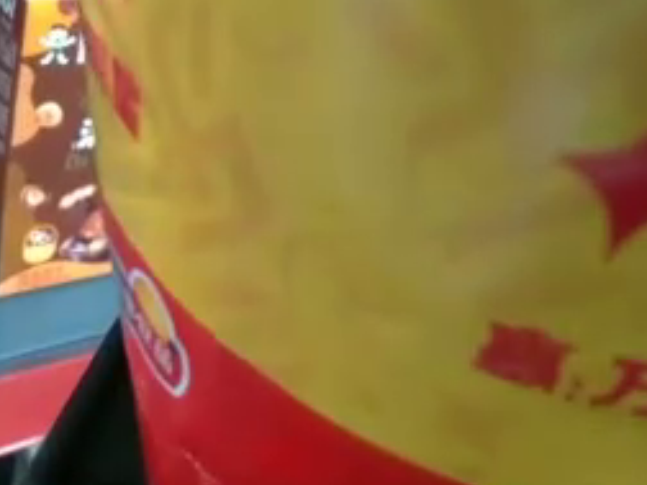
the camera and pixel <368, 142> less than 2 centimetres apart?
no
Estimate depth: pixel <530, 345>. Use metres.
0.046 metres
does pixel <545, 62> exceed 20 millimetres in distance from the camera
yes
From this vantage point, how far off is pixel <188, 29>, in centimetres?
4.7 centimetres
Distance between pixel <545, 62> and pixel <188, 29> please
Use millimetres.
20 millimetres
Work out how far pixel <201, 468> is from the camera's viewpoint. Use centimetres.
6.4 centimetres
